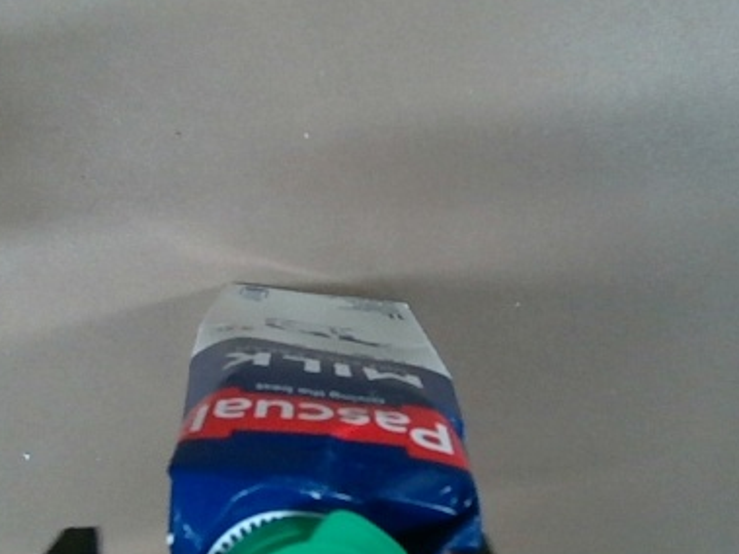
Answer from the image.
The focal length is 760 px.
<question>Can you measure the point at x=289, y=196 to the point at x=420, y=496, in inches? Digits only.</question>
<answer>7.4</answer>
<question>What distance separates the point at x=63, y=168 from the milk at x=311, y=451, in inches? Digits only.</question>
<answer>8.0</answer>
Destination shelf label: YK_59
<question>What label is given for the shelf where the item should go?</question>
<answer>The destination shelf label is YK_59.</answer>
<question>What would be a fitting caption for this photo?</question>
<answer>A blue Pascual milk carton with a green cap on a plain brownish surface.</answer>
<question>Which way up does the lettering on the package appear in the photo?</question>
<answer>Upside down</answer>
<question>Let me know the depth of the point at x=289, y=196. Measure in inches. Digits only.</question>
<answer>11.7</answer>
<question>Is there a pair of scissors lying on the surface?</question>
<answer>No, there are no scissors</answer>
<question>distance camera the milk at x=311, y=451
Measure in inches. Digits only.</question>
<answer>5.2</answer>
